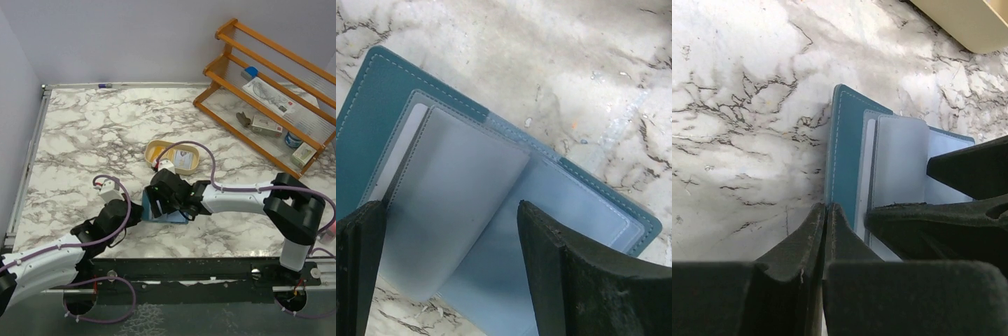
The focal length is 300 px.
After a 0.8 centimetres push forward along its pointing axis, is the end effector still shy of the card holder at 366,133? Return a boolean.
=> True
how much do we shift the wrist sideways to center the fingers on the card holder at 366,133
(in centimeters)
=> 3.8 centimetres left.
